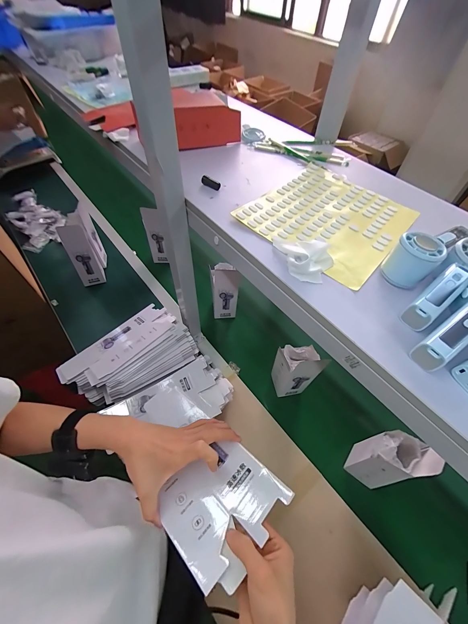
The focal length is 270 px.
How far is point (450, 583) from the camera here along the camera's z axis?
60.0 centimetres

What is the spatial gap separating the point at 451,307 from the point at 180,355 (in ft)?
1.856

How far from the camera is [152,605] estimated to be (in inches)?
13.52

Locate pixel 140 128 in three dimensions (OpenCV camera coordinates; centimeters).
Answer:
(-19.4, -38.3, 55.7)

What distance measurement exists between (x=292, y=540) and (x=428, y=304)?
57.9cm

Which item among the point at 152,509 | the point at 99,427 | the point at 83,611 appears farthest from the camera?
the point at 99,427

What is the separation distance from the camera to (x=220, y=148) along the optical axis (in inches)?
23.88

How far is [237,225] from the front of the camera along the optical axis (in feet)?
1.487

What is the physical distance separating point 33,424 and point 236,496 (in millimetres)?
305

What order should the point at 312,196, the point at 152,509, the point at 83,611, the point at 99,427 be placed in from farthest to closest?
the point at 312,196 > the point at 99,427 > the point at 152,509 > the point at 83,611

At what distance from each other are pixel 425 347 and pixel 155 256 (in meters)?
0.933

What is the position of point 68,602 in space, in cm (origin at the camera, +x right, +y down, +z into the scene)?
(-15.2, 26.6, 24.5)

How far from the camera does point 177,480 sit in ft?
1.255

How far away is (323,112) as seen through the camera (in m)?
0.601

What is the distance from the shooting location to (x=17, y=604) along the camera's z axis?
0.208 metres

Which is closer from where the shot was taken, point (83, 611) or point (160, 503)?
point (83, 611)

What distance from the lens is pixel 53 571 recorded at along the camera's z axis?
241mm

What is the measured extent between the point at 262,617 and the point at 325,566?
375 millimetres

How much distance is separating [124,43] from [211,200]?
230 mm

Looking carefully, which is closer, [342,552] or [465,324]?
[465,324]

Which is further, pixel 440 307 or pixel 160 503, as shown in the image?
pixel 160 503

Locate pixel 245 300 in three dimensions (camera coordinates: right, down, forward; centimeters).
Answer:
(3.8, -3.8, 92.1)

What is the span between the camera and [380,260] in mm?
409
